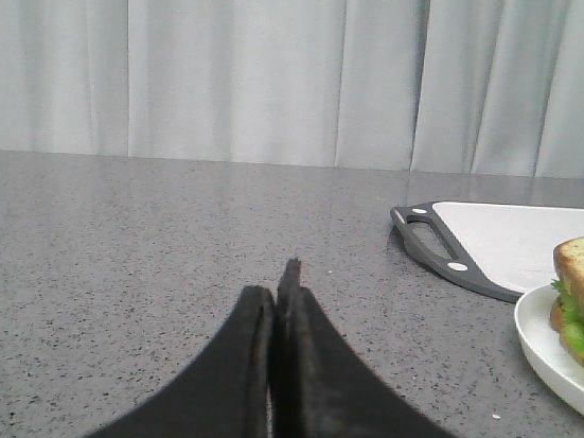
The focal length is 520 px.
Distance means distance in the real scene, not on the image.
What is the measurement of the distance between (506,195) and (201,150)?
0.437 meters

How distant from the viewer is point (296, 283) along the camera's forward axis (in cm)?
12.3

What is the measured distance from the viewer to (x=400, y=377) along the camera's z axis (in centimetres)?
29.6

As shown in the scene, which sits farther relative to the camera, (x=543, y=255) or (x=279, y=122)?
(x=279, y=122)

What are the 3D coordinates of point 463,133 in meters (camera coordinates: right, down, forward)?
(0.257, -0.129, 0.785)

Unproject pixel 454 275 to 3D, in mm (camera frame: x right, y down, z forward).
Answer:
(128, 44, 417)

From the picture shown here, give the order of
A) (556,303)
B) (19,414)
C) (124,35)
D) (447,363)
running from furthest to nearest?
(124,35) → (556,303) → (447,363) → (19,414)

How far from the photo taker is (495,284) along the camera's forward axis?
405 mm

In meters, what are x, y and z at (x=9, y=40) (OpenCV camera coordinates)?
(-0.399, -0.251, 0.725)

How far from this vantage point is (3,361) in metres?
0.289

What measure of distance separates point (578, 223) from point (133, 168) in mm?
562

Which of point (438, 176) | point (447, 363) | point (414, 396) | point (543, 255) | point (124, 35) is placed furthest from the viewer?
point (438, 176)

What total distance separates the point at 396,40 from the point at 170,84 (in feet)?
1.089

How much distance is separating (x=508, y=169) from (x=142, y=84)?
1.854 feet

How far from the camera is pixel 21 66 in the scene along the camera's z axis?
0.739 meters

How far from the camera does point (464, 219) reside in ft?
1.851

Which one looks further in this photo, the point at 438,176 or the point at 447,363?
the point at 438,176

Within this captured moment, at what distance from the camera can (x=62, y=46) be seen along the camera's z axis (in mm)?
730

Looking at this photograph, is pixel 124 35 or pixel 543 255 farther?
pixel 124 35

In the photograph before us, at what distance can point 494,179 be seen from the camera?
0.773 meters

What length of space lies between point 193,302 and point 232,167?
429mm

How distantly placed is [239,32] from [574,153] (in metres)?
0.531

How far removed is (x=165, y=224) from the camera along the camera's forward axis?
515mm
